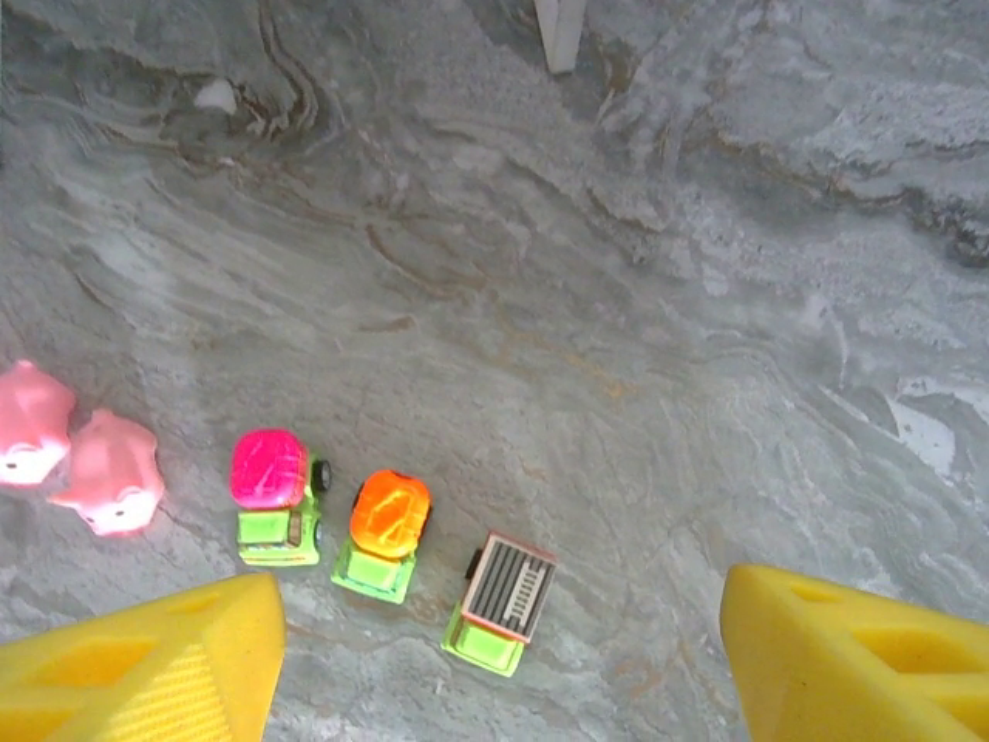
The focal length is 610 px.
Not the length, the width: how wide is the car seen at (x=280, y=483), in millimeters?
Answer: 34mm.
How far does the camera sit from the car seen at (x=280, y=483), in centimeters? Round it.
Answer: 22cm.
